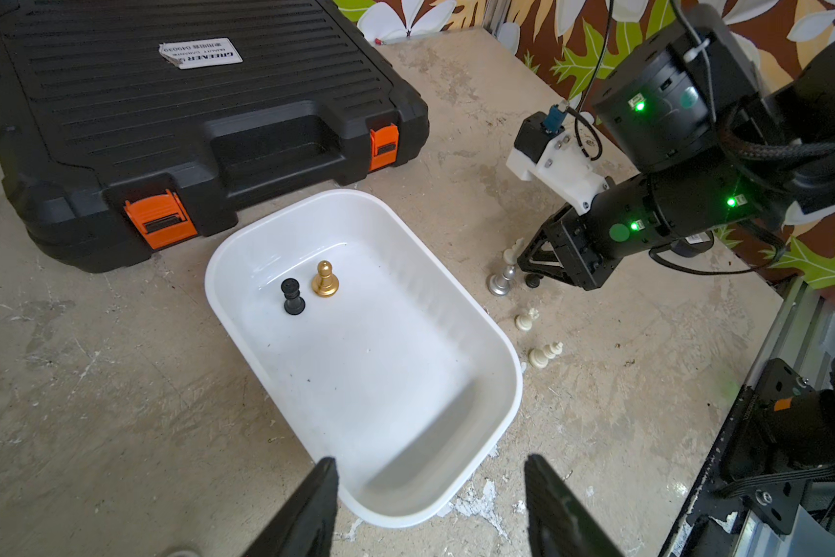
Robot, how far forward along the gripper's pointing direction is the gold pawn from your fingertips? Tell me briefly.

22.0 centimeters in the pointing direction.

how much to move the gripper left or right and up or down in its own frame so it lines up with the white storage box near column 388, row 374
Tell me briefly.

Shift 4.3 centimeters left and 11.5 centimeters down.

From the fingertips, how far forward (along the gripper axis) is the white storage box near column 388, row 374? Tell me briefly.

17.5 centimeters in the pointing direction.

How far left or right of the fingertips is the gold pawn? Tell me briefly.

It's 10.7 centimeters left.

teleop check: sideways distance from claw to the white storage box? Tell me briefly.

Looks like 4.3 centimeters left.

